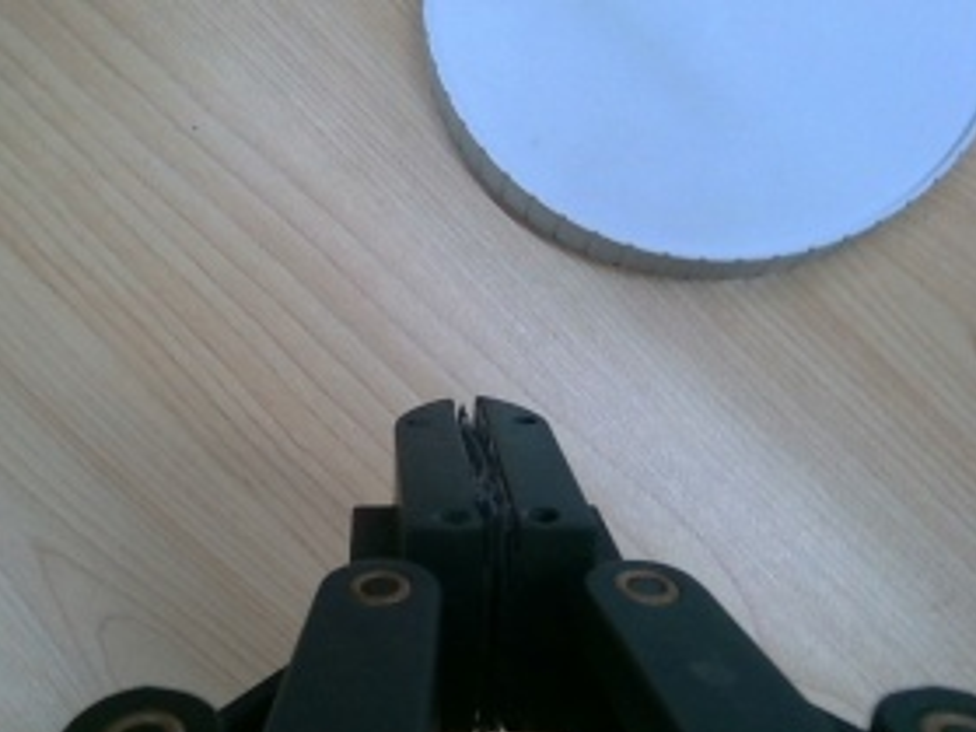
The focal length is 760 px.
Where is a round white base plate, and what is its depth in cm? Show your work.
Pixel: (704, 134)
Edges: (456, 138), (974, 138)
Size in pixels = 974 - 456 = 518 px
Actual size ≈ 14.3 cm
Depth = focal length · actual size / size in pixels = 760 · 14.3 / 518 = 21.0 cm
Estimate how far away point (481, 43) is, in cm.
22.1
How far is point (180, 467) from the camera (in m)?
0.225
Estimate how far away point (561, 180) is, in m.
0.214
